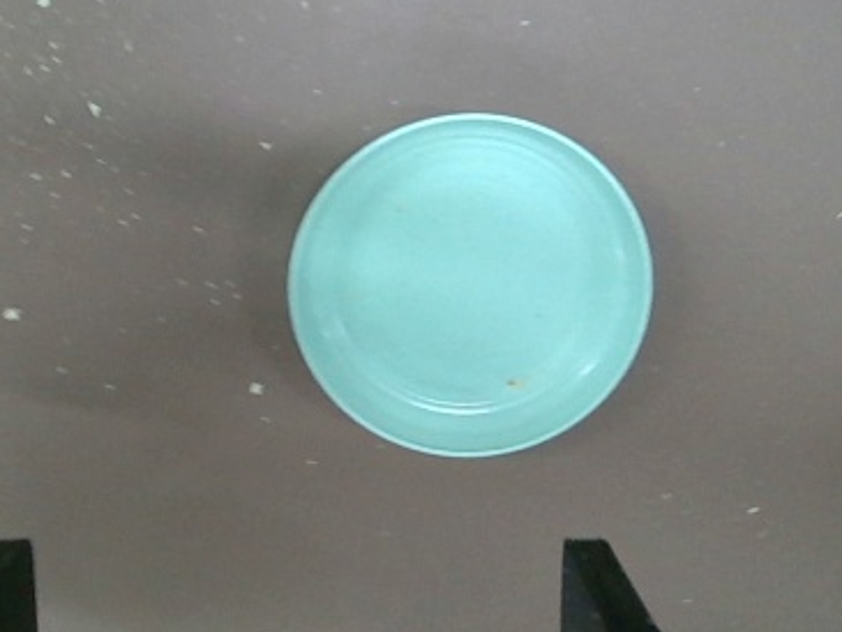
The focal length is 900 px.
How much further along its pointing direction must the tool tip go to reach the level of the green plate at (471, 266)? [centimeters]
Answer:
Estimated 35.0 cm.
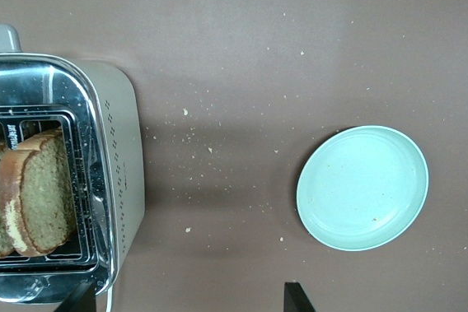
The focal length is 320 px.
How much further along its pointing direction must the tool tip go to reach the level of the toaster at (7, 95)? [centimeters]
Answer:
Estimated 11.5 cm.
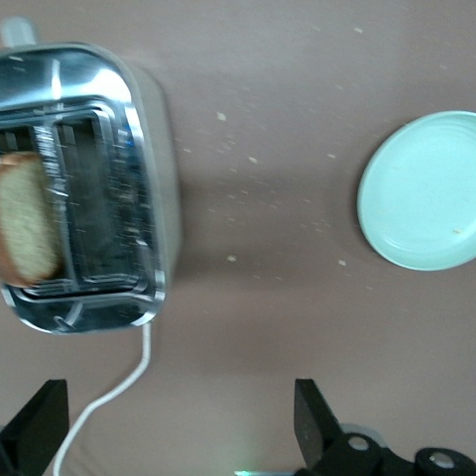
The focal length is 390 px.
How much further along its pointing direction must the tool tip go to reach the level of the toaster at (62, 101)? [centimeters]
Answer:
Estimated 14.1 cm.
